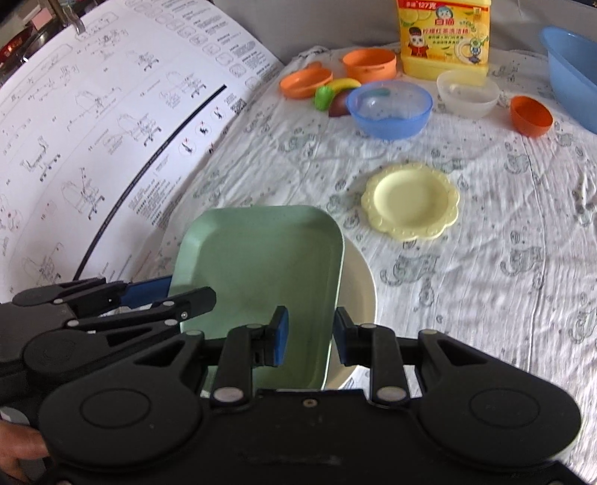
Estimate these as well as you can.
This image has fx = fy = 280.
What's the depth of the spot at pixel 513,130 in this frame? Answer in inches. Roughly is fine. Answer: About 11 in.
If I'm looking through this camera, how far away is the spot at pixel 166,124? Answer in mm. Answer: About 410 mm.
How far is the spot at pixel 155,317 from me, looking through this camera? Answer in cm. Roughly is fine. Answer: About 14 cm.
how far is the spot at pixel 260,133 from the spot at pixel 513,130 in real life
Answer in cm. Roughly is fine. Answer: About 37 cm.
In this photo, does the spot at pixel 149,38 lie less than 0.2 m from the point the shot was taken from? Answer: No.
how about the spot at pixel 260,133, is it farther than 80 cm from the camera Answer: No.
